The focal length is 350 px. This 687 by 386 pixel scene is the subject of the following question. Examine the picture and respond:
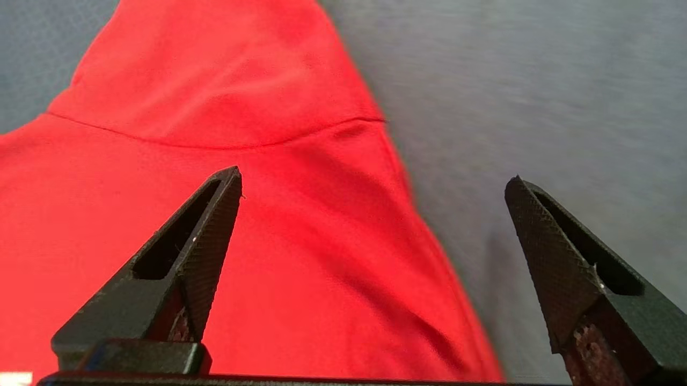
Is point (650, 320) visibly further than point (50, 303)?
No

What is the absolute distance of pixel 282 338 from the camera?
14.8 centimetres

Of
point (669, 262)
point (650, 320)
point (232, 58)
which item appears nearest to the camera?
point (650, 320)

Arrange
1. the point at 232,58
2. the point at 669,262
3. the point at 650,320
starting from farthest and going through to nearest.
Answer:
the point at 232,58, the point at 669,262, the point at 650,320

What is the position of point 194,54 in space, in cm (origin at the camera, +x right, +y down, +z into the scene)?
(-8.1, -7.6, 18.7)

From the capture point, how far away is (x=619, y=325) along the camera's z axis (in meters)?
0.066

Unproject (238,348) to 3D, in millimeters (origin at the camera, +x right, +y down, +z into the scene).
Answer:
(-46, 67, 150)

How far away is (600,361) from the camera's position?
2.81 inches

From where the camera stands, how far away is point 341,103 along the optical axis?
153 millimetres

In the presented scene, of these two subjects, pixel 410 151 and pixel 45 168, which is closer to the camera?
pixel 410 151

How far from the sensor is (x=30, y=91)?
0.735ft

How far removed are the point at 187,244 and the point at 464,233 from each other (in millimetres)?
98

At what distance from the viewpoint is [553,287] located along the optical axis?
88mm

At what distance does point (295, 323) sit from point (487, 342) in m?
0.076

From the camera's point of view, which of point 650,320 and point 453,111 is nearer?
point 650,320

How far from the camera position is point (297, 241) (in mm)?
153

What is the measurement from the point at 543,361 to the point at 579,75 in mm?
108

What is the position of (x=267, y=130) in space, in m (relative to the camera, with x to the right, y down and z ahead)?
(-0.036, -0.029, 0.160)

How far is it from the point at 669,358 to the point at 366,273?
93 millimetres

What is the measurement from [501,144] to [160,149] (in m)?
0.164

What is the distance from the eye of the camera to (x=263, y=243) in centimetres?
15.6

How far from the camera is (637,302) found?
6.9cm

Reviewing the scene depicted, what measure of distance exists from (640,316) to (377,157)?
99mm
